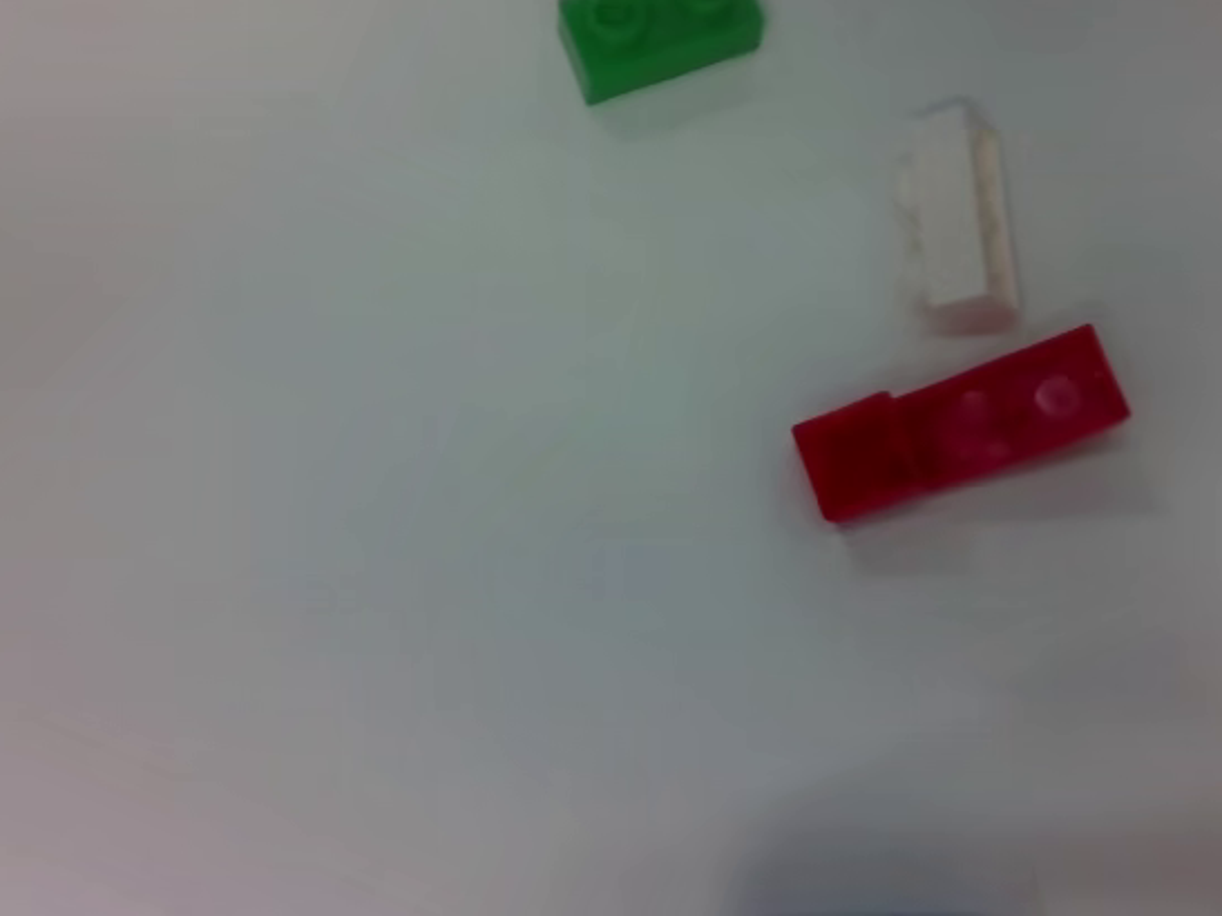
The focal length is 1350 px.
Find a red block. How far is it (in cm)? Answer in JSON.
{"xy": [879, 452], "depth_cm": 20.4}
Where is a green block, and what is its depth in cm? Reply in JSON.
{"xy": [644, 27], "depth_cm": 22.1}
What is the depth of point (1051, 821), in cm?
19.8
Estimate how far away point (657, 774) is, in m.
0.198
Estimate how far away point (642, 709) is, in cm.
20.1
